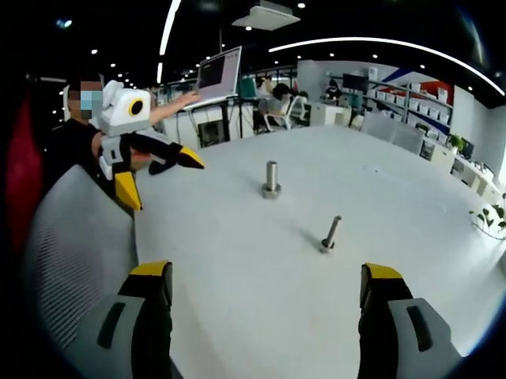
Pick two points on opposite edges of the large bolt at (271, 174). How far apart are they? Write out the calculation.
Actual size: about 6.8 cm
Edges: (271, 161), (271, 198)
Size in pixels = 198 - 161 = 37 px
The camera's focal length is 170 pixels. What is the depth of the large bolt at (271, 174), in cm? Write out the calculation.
Depth = focal length * actual size / size in pixels = 170 * 6.8 / 37 = 31.2 cm
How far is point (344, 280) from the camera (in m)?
0.164
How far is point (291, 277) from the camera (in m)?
0.177
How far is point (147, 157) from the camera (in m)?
0.234
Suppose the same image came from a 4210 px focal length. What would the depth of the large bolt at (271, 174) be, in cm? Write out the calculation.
Depth = focal length * actual size / size in pixels = 4210 * 6.8 / 37 = 773.7 cm
